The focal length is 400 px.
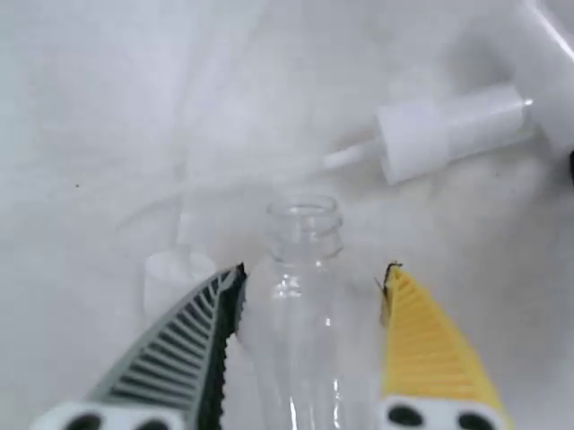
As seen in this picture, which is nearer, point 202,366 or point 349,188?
point 202,366

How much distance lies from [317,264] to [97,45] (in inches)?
4.37

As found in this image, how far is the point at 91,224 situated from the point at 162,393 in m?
0.096

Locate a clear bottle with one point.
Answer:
(300,359)

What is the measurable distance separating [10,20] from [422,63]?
0.149 metres

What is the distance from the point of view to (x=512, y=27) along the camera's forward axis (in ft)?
0.410

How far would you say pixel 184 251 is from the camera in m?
0.153

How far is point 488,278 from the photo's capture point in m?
0.139

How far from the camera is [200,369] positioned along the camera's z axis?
0.088 metres

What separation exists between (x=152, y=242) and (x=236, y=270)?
0.131 ft

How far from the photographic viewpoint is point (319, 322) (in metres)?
0.147

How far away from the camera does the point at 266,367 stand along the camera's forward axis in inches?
5.74

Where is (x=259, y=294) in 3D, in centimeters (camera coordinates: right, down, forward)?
(-1.0, 2.7, 14.1)

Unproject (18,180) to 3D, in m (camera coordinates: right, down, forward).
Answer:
(-0.105, -0.014, 0.158)

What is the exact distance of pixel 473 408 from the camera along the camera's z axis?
2.90 inches

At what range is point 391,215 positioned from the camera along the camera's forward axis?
14.0cm
